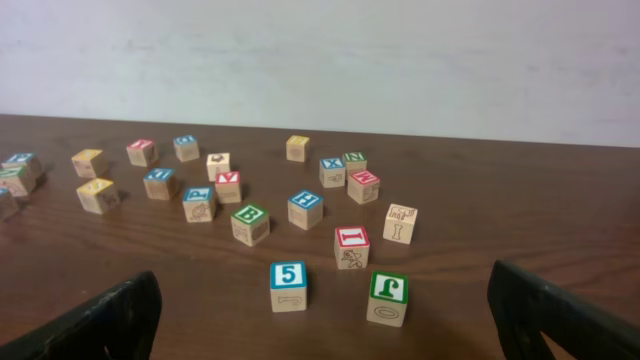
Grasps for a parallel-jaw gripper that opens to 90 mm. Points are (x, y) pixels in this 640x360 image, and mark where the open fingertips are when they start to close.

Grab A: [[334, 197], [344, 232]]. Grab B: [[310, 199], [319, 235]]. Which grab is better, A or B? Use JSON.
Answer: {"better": "B", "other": "misses"}

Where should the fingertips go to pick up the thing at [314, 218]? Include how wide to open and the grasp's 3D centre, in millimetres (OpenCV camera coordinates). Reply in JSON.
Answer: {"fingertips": [[277, 214], [333, 219]], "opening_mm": 66, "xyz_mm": [-13, 45, 381]}

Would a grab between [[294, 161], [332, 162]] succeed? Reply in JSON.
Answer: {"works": false, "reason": "slips"}

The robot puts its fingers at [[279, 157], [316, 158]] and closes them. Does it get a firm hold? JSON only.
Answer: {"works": true}

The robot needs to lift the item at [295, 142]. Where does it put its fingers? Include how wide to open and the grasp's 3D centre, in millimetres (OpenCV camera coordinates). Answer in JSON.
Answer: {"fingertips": [[278, 153], [314, 160]], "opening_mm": 61, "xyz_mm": [-32, -34, 509]}

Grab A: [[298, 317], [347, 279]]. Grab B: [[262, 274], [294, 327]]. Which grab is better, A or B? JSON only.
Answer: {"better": "B", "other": "slips"}

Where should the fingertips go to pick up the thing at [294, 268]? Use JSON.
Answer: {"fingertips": [[259, 294], [318, 293]]}

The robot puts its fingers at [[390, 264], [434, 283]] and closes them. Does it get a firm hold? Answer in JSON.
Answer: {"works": false, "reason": "misses"}

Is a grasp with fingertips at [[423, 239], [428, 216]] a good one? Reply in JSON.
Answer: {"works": false, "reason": "slips"}

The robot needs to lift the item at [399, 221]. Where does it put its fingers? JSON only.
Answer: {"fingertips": [[367, 235], [429, 229]]}

